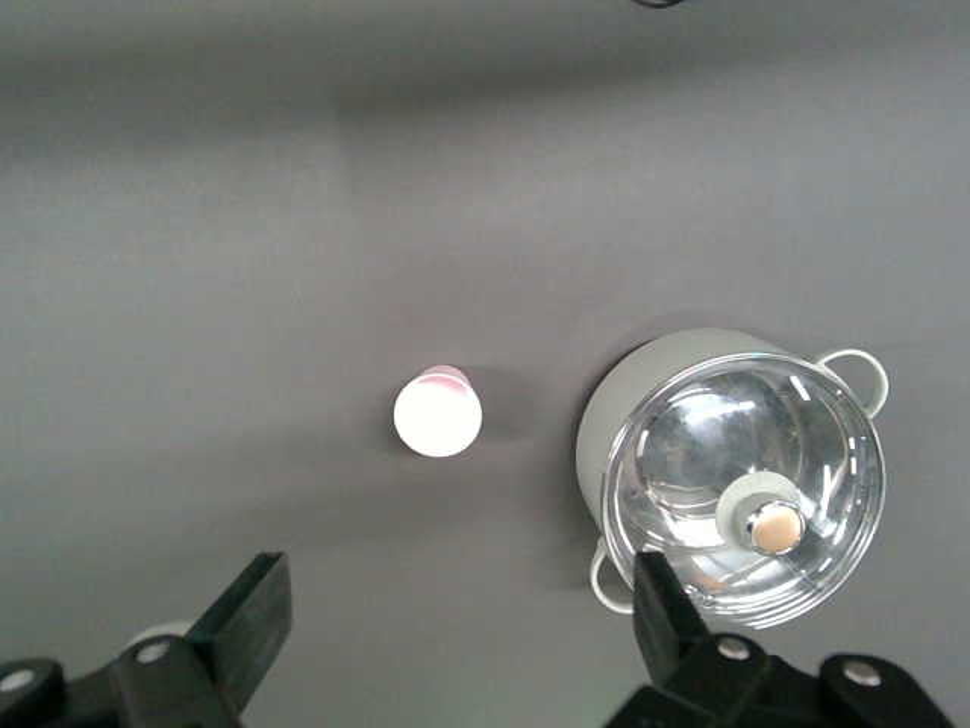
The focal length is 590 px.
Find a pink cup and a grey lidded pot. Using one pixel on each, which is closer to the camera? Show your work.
Pink cup: pixel (440, 413), depth ≈ 52.3 cm
Grey lidded pot: pixel (734, 486), depth ≈ 45.2 cm
Compare the depths: 45.2 < 52.3
Closer: grey lidded pot
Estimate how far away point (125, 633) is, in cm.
63.9
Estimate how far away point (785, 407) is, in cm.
56.4
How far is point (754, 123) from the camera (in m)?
0.56
